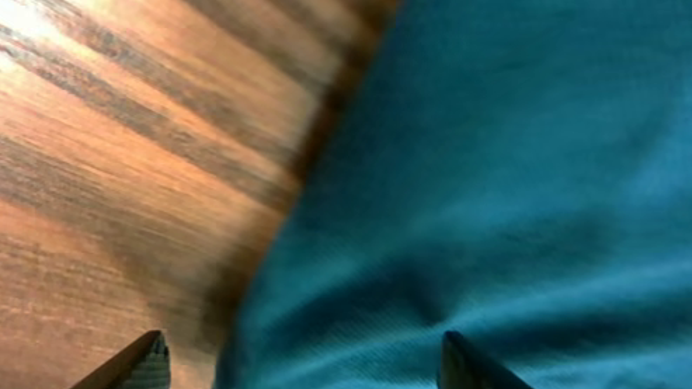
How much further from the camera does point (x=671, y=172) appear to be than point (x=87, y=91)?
0.024 m.
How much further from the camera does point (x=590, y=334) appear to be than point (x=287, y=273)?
0.031 m.
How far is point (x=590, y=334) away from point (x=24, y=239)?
0.133 m.
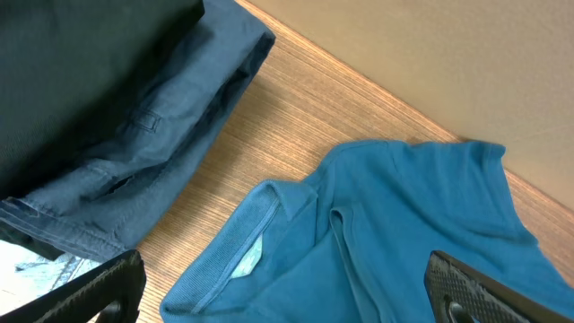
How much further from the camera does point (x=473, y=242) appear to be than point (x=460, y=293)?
0.284 m.
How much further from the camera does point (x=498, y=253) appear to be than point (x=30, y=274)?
0.146 m.
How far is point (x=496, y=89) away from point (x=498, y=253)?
0.203 m.
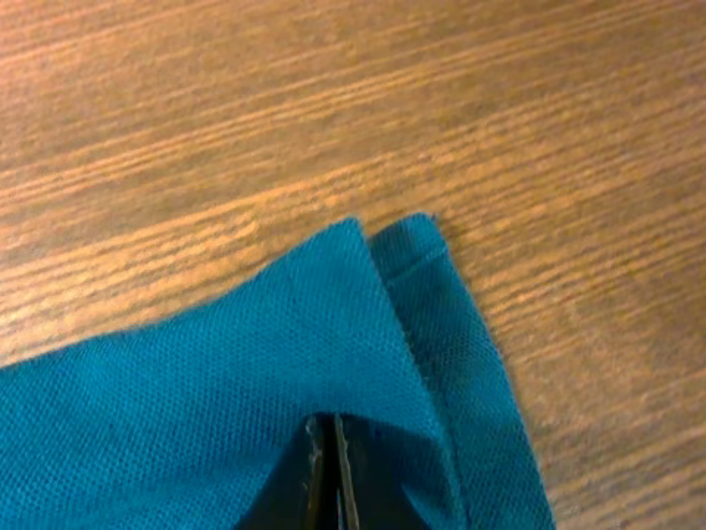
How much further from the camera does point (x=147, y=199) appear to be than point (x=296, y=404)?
0.022 m.
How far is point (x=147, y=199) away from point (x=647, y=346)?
0.127 m.
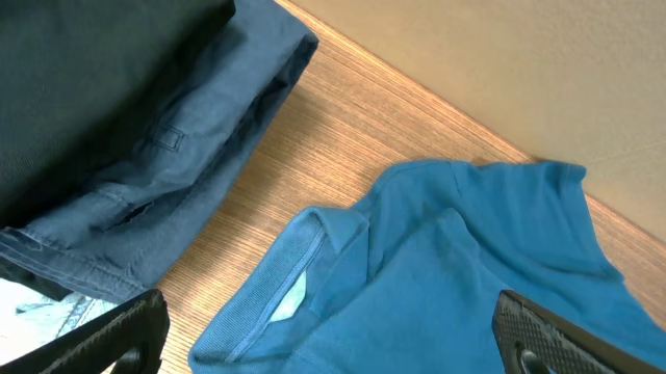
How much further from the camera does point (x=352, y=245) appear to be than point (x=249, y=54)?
0.084 m.
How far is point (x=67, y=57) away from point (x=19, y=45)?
0.021 m.
